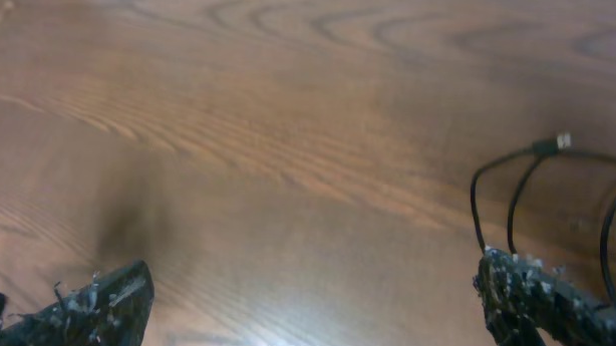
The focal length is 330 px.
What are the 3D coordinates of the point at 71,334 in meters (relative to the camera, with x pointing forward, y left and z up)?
(0.064, 0.047, -0.032)

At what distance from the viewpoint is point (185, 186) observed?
43.4 centimetres

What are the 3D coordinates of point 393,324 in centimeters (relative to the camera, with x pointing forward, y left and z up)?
(32.4, -8.5, -15.1)

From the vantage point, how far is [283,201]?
395mm

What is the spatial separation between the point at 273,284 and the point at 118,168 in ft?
0.951

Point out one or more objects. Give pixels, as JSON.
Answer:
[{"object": "black cable", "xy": [475, 207]}]

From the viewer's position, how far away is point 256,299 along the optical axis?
1.189ft

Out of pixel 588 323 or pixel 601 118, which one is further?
pixel 601 118

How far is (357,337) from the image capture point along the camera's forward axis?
0.327 metres

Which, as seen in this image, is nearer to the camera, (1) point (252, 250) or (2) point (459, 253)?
(2) point (459, 253)

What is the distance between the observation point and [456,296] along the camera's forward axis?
12.57 inches

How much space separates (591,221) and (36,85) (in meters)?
0.836

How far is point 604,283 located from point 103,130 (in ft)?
2.116

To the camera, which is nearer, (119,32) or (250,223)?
(250,223)

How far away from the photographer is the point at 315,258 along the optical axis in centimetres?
36.3

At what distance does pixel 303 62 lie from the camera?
457 mm

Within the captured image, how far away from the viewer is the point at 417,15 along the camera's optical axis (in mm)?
439

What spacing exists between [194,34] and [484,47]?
1.410 ft
